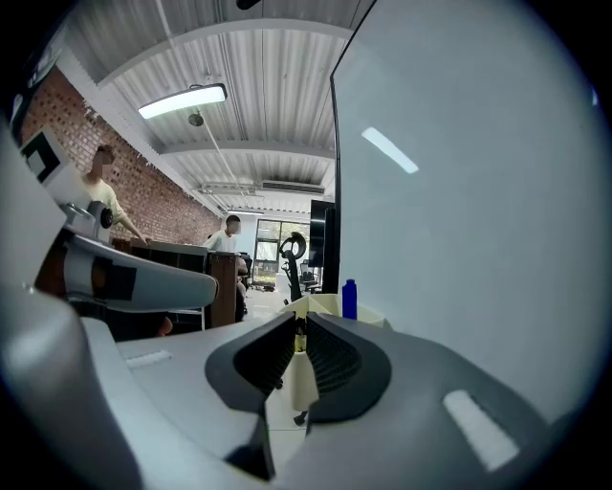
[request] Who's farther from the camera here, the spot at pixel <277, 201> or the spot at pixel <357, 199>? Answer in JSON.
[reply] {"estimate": "spot at pixel <277, 201>"}
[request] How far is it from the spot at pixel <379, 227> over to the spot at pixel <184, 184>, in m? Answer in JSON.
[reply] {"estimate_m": 4.09}
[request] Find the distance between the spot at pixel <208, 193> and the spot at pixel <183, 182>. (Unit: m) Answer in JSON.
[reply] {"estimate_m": 0.70}
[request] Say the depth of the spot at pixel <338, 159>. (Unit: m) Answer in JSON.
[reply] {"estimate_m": 0.29}
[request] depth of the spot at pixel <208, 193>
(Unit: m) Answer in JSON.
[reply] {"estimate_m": 3.19}
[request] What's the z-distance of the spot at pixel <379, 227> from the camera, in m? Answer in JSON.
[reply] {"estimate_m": 0.17}
